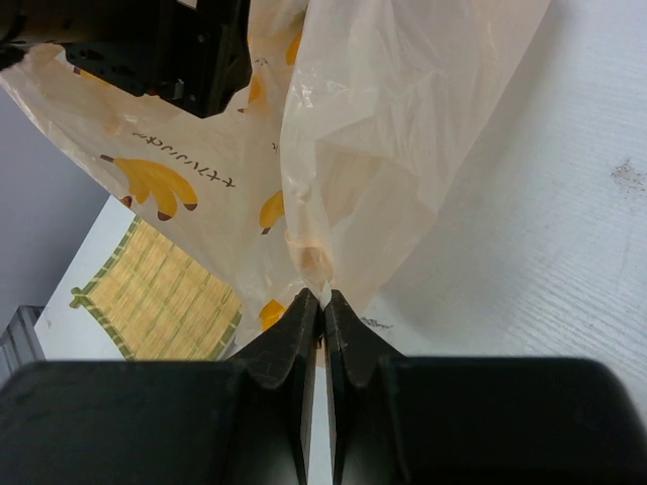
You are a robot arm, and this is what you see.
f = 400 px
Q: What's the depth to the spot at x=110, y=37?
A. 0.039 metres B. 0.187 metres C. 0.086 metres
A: B. 0.187 metres
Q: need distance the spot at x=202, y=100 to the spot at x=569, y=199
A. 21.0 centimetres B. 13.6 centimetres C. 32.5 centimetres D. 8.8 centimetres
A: A. 21.0 centimetres
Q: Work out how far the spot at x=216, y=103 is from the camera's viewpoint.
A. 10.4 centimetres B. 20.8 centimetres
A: B. 20.8 centimetres
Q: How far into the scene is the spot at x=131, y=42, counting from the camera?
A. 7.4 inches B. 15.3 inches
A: A. 7.4 inches
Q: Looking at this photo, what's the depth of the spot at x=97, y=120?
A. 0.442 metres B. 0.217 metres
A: B. 0.217 metres
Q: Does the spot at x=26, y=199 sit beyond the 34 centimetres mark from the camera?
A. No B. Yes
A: B. Yes
